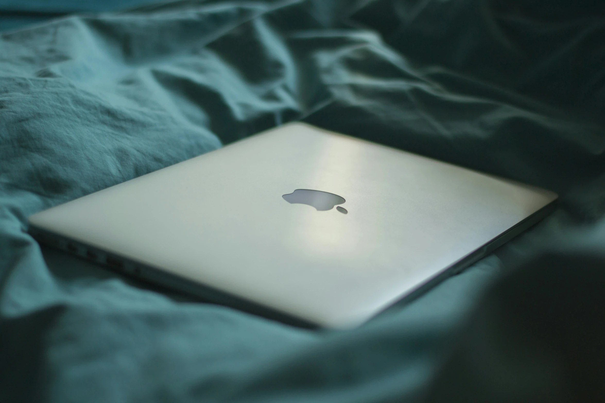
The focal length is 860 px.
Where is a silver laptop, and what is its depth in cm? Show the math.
Pixel: (298, 225)
Edges: (29, 228), (549, 210)
Apparent size = √((549 − 29)² + (228 − 210)²) = 520 px
True size ≈ 35.6 cm
Depth = focal length × true size / apparent size = 860 × 35.6 / 520 = 58.9 cm
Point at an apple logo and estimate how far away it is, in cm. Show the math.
Pixel: (316, 199)
Edges: (282, 196), (348, 211)
Apparent size = √((348 − 282)² + (211 − 196)²) = 68 px
True size ≈ 4.9 cm
Depth = focal length × true size / apparent size = 860 × 4.9 / 68 = 62.0 cm
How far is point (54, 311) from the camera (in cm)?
52.0
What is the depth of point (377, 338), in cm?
47.3
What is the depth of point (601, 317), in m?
0.513
